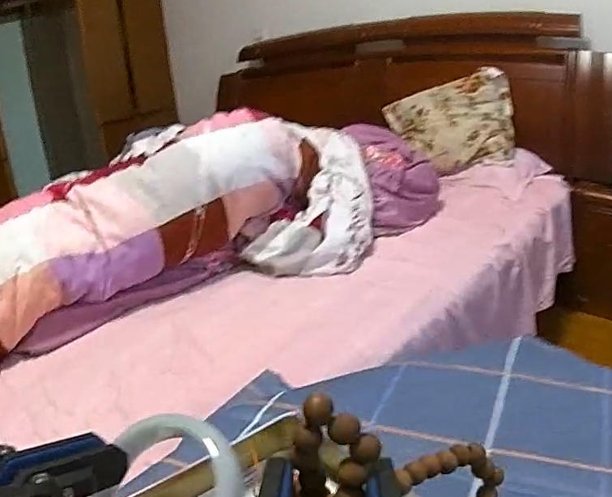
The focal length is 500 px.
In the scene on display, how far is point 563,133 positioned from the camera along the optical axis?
1.559 m

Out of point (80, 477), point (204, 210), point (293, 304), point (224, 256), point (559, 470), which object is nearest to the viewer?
point (80, 477)

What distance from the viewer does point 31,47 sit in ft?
9.825

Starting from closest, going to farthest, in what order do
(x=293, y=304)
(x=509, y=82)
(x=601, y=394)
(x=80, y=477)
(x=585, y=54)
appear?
(x=80, y=477)
(x=601, y=394)
(x=293, y=304)
(x=585, y=54)
(x=509, y=82)

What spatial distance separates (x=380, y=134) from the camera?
1394 mm

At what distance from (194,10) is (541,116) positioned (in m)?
2.222

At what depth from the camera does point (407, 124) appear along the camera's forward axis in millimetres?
1778

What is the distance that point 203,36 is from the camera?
2.898 meters

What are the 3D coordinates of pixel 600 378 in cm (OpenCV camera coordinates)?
(25.5, 10.2, 36.4)

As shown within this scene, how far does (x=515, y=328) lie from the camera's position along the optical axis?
1.129 m

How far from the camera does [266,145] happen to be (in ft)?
3.610

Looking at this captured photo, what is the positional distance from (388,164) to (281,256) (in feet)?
1.358

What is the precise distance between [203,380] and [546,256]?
3.375 ft

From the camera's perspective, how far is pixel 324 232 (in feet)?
3.461

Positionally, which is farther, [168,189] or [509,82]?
[509,82]

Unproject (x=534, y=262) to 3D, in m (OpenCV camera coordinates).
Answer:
(0.603, 0.019, 1.224)

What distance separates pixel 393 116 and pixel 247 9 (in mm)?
1311

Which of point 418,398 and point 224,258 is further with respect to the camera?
point 224,258

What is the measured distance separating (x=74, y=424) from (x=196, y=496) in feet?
1.454

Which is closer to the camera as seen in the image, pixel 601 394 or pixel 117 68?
pixel 601 394

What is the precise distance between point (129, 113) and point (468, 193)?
7.505ft

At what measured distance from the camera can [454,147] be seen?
62.68 inches

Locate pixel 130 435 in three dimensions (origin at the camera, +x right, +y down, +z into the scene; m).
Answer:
(-0.079, 0.080, 0.200)
